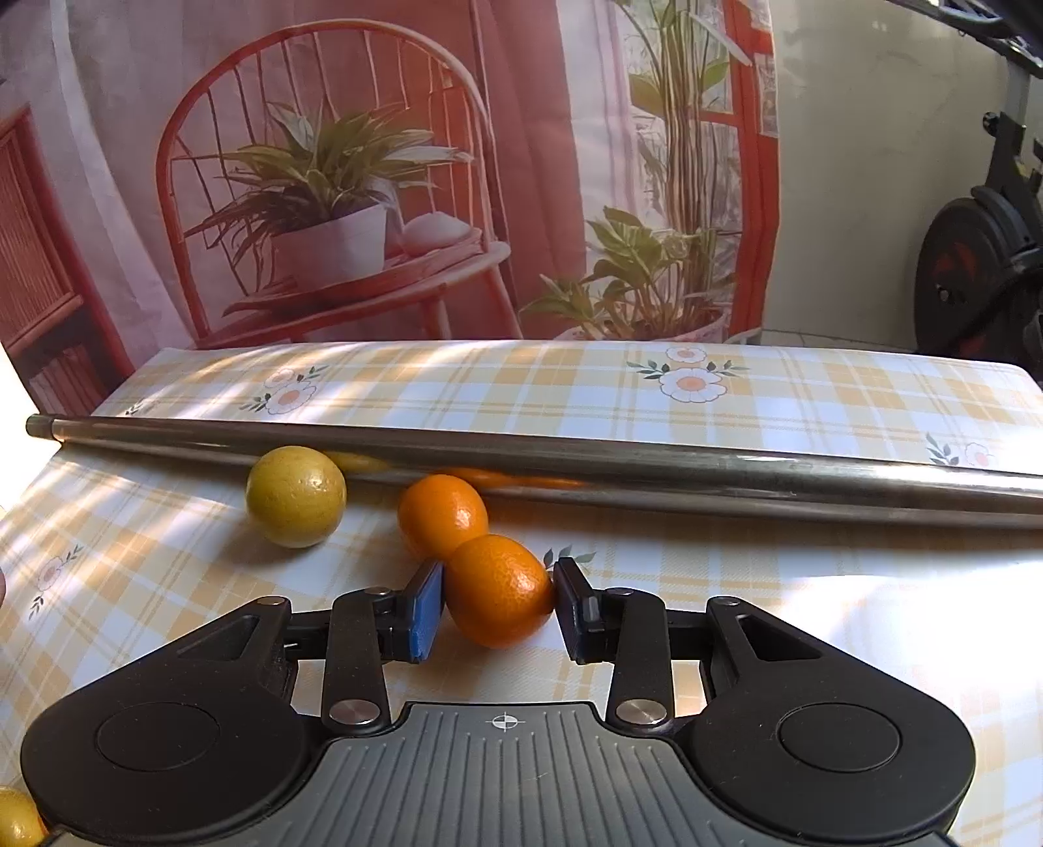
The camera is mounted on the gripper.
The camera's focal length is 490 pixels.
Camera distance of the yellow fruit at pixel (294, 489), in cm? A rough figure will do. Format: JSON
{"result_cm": 20}
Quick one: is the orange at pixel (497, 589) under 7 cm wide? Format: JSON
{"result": true}
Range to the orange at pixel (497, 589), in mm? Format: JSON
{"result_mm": 131}
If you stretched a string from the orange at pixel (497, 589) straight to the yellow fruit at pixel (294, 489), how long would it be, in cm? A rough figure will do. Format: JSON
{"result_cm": 11}
